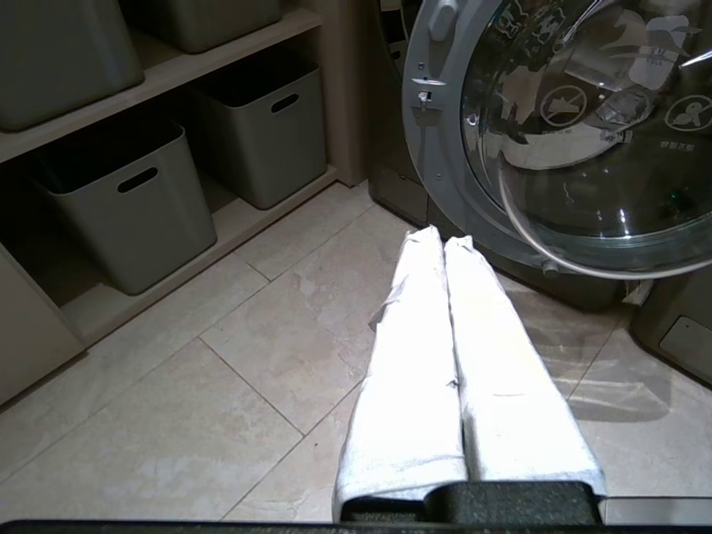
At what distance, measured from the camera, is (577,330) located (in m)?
1.031

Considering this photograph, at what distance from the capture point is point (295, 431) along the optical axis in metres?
0.927

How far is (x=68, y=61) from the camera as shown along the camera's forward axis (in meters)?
0.812

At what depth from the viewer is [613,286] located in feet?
3.208

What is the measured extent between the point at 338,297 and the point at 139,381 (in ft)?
1.469

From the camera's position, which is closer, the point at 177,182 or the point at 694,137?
the point at 694,137

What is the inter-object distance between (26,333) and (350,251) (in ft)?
2.246

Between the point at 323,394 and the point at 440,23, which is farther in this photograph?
the point at 323,394

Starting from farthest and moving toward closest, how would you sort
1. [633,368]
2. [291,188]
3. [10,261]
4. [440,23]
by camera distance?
1. [291,188]
2. [633,368]
3. [10,261]
4. [440,23]

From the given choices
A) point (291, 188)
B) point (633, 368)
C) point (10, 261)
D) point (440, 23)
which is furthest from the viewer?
point (291, 188)

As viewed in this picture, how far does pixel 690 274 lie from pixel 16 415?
1.290 metres

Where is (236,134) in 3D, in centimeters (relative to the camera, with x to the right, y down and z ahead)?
(-26.1, -29.5, 109.9)

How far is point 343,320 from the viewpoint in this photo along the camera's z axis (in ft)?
3.587

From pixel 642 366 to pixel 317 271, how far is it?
0.760 m

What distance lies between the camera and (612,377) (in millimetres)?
948

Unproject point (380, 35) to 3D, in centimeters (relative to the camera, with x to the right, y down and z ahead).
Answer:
(5.3, -49.3, 102.6)

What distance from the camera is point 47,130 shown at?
83.2cm

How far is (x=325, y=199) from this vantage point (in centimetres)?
137.9

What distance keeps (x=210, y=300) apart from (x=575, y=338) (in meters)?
0.834

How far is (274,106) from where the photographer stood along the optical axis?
111.4 centimetres

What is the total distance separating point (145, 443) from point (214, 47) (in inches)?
30.64

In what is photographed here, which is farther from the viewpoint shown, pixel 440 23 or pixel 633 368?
pixel 633 368

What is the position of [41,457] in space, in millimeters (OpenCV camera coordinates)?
(-576, 351, 931)
